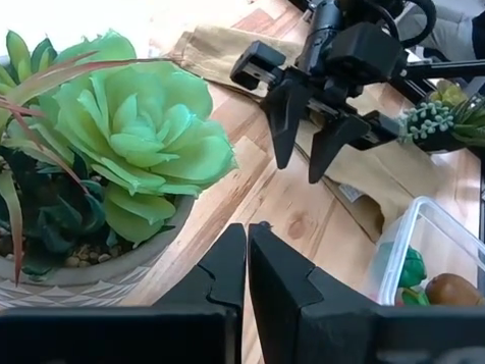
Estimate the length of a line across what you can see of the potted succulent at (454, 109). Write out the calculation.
Actual size: about 10.3 cm
Opposite edges: (453, 84), (457, 149)
Size in pixels = sqrt((457 - 453)^2 + (149 - 84)^2) = 65 px
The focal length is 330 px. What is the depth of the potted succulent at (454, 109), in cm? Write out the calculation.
Distance = focal length * actual size / size in pixels = 330 * 10.3 / 65 = 52.3 cm
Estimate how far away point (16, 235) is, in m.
0.10
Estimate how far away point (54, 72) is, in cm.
11.3
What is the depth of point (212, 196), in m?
0.33
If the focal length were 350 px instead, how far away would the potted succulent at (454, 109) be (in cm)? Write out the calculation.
Distance = focal length * actual size / size in pixels = 350 * 10.3 / 65 = 55.5 cm
